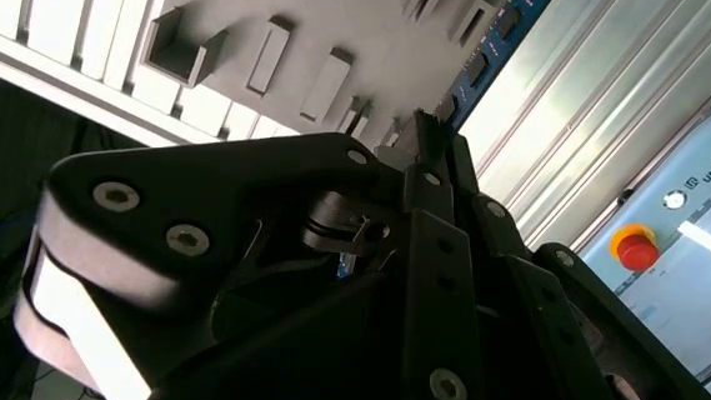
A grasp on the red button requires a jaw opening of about 3.0 cm.
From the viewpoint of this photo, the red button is 38.5 cm away.
